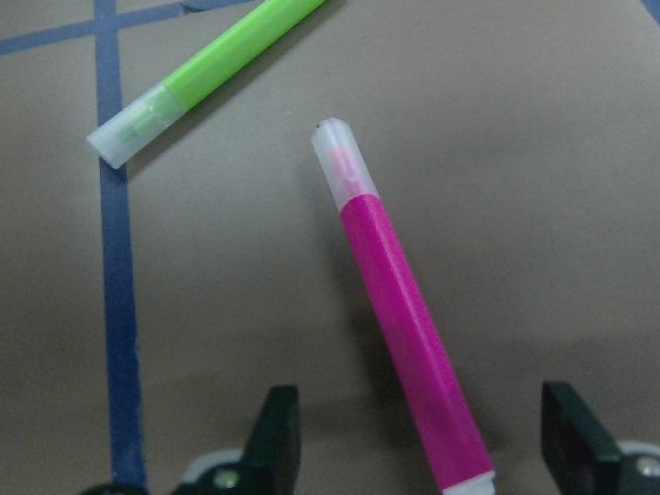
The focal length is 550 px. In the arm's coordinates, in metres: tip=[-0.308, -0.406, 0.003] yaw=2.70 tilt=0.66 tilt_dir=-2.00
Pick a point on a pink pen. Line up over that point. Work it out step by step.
Pink pen: pixel (460, 462)
Where the gripper would land: (418, 409)
Error right in the image ≈ 0.011 m
Error up in the image ≈ -0.016 m
Image right, in the arm's axes = (cos(yaw), sin(yaw)) = (cos(2.70), sin(2.70)) = (-0.904, 0.427)
Image up, in the arm's axes = (-sin(yaw), cos(yaw)) = (-0.427, -0.904)
Move = error right · image right + error up · image up = 0.011 · (-0.904, 0.427) + (-0.016) · (-0.427, -0.904) = (-0.003, 0.019) m
New position = tip + move = (-0.308, -0.406) + (-0.003, 0.019) = (-0.311, -0.387) m
Length of the move = √((-0.003)² + 0.019²) = 0.019 m
Lined up before moving (within 0.02 m)? 0.019 < 0.02, so yes
